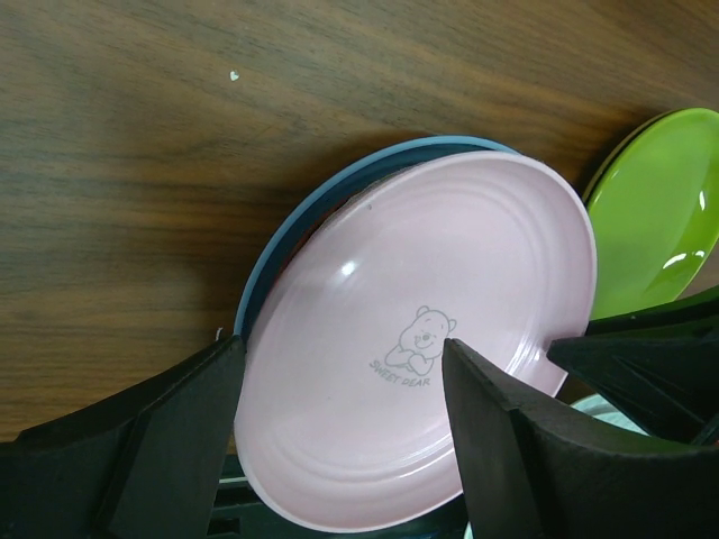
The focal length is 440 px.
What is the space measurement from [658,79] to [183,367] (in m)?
0.30

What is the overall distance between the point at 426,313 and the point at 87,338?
0.15m

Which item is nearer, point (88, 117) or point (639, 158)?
point (88, 117)

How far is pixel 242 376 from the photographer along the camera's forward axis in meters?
0.14

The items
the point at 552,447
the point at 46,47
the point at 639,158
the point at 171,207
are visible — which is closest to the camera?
the point at 552,447

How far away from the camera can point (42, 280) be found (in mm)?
173

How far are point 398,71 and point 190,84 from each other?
0.09 meters

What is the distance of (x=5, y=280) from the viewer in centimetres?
16.8

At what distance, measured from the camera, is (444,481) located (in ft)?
0.82

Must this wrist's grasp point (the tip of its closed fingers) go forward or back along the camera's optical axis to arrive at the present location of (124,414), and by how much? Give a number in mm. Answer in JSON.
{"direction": "back", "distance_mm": 68}

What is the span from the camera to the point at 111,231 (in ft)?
0.58

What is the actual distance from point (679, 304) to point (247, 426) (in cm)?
22.5

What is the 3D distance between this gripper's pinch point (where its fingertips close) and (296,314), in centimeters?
4.0

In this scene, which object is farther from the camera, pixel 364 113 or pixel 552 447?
pixel 364 113

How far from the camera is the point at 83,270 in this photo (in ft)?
0.58

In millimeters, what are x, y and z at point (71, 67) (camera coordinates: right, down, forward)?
(-103, -72, 151)

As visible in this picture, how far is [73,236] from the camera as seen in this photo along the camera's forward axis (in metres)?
0.17

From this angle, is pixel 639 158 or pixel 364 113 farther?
pixel 639 158

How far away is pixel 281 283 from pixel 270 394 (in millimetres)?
59

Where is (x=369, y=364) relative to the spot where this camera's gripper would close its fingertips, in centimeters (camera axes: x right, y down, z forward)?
(0.9, 2.0, 6.8)

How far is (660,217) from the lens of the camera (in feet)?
0.99

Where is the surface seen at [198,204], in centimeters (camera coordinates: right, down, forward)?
(-7.2, -2.9, 18.6)

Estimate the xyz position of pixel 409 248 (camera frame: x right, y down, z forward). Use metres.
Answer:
(0.019, -0.011, 0.195)

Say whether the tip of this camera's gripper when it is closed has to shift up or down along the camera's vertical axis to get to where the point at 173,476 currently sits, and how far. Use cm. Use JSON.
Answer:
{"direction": "down", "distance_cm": 1.9}

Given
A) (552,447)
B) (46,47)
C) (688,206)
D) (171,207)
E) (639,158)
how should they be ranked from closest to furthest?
(552,447)
(46,47)
(171,207)
(639,158)
(688,206)

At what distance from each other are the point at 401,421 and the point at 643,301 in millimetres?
209

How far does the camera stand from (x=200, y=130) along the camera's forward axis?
0.573ft
